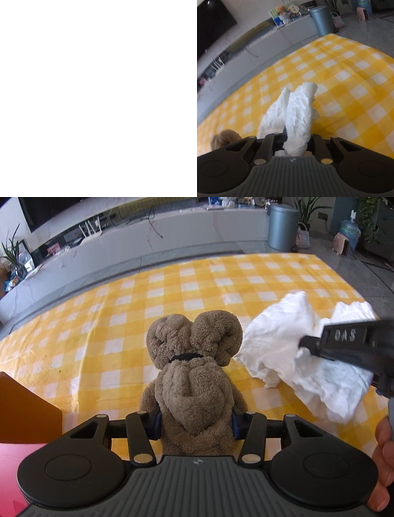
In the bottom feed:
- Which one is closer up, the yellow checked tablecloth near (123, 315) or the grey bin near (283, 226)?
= yellow checked tablecloth
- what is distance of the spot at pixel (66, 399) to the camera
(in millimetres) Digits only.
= 180
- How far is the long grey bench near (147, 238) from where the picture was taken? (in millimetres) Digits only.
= 1177
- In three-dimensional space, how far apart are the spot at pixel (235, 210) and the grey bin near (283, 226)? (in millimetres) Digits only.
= 405
